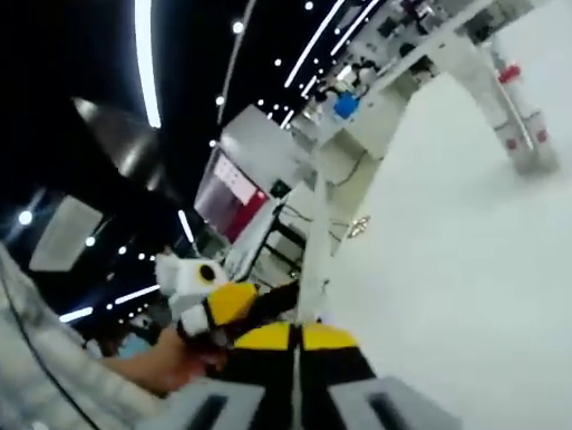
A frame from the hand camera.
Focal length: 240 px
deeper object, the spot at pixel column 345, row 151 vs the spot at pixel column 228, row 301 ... spot at pixel column 345, row 151
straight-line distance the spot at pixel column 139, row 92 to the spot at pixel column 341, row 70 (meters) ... 4.91
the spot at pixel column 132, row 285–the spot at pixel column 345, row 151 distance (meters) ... 5.78
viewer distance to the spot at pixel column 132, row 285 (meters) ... 4.81
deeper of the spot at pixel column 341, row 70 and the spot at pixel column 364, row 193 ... spot at pixel column 341, row 70
